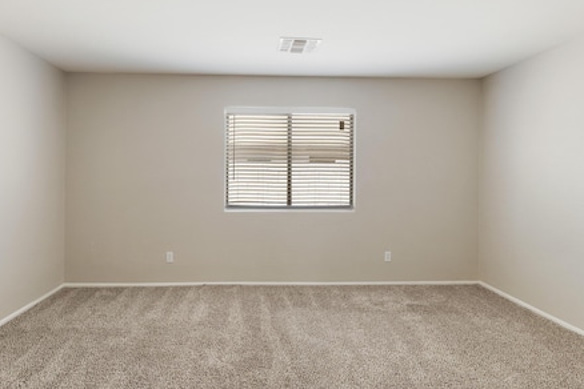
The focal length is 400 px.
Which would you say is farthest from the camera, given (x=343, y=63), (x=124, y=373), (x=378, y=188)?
(x=378, y=188)

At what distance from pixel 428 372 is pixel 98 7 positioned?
3.18 m

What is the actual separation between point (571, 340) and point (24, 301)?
461cm

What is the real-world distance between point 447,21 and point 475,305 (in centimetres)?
263

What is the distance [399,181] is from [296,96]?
1.53 meters

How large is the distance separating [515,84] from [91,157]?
451 centimetres

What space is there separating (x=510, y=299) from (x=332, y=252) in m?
1.83

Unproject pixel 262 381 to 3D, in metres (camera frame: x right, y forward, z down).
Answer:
(-0.19, 2.43, 1.12)

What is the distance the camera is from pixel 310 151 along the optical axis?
186 inches

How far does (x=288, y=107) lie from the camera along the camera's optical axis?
4.56 metres

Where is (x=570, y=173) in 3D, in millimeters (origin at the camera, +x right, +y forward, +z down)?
(2284, 3487, -175)

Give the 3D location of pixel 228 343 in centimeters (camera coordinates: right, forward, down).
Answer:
(-48, 299, 110)

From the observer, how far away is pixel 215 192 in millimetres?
4494

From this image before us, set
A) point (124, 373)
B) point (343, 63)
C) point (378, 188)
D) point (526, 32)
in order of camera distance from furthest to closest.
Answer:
point (378, 188)
point (343, 63)
point (526, 32)
point (124, 373)

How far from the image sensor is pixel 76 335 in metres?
3.03

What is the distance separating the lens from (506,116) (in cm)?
432

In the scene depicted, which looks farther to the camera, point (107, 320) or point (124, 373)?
point (107, 320)

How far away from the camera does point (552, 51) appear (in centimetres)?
362

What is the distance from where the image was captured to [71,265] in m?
4.35

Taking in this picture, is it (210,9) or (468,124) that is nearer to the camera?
(210,9)

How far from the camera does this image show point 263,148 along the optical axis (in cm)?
466

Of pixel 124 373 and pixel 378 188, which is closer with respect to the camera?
pixel 124 373

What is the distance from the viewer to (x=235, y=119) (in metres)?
4.59
